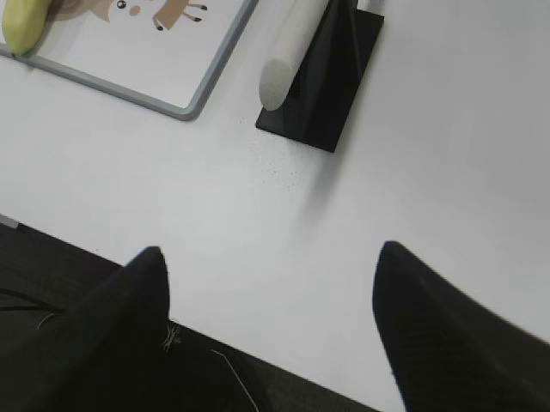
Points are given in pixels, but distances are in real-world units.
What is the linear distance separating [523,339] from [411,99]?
1.165 ft

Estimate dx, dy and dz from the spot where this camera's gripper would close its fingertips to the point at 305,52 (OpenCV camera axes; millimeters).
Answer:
(19, -112, 145)

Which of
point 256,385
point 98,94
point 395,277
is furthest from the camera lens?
point 256,385

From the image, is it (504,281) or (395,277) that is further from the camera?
(504,281)

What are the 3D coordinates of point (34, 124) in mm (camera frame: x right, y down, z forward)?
(-232, -63, 409)

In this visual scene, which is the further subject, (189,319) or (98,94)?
(98,94)

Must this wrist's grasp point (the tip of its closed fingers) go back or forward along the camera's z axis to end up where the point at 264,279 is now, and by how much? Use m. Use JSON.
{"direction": "forward", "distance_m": 0.233}

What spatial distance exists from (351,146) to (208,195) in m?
0.14

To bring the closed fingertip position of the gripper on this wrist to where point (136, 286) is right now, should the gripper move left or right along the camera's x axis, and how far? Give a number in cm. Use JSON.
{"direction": "left", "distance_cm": 3.0}

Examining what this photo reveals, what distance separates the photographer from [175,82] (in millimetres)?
410

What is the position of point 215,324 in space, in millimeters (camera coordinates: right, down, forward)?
(-50, 109, 345)

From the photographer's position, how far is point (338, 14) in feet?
1.04

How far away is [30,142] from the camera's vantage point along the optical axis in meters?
0.40

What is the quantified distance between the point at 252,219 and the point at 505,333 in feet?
0.99

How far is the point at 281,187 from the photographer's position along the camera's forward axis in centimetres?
37.9

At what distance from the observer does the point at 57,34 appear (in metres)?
0.43

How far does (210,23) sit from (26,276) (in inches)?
34.12

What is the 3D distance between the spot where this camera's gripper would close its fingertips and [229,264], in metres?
0.24

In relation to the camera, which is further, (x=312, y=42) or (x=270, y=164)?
(x=270, y=164)

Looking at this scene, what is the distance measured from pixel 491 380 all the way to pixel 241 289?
11.87 inches

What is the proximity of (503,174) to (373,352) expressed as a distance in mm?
191

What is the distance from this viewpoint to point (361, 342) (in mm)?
335

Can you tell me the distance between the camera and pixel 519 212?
362 mm

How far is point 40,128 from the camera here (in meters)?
0.41

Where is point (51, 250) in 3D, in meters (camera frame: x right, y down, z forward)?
(-0.525, 0.141, 0.993)

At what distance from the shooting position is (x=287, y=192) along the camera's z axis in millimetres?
377

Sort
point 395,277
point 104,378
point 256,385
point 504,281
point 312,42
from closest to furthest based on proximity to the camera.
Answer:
point 104,378
point 395,277
point 312,42
point 504,281
point 256,385
